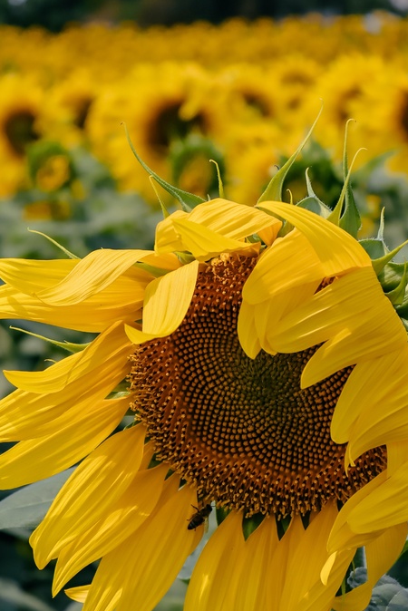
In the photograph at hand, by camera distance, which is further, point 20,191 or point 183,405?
point 20,191

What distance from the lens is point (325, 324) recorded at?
922 millimetres

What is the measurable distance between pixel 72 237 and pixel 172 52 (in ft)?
18.5

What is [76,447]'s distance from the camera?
1.12 metres

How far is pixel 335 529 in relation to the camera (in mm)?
932

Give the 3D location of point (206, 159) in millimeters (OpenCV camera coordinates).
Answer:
(8, -509, 3325)

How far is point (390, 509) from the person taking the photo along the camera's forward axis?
0.89 metres

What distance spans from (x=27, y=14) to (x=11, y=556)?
1825 centimetres

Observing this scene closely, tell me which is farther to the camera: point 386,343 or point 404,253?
point 404,253

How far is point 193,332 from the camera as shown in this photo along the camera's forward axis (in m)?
1.10

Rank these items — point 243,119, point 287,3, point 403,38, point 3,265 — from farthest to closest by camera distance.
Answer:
1. point 287,3
2. point 403,38
3. point 243,119
4. point 3,265

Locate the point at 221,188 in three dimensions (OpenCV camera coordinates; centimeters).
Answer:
(2, -13, 105)

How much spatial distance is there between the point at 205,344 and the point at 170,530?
0.22 meters

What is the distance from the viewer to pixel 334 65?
457cm

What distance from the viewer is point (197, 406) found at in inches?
44.2

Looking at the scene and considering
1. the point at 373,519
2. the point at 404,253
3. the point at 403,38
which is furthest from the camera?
the point at 403,38

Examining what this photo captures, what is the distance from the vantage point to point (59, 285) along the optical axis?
3.31ft

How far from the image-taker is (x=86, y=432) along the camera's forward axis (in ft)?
3.70

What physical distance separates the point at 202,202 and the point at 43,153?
2.87m

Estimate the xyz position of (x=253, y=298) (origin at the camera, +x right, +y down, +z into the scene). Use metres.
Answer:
(0.05, -0.01, 0.94)

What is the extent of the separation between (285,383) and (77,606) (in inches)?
31.7

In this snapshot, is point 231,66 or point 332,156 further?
point 231,66

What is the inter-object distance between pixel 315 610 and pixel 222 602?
17cm
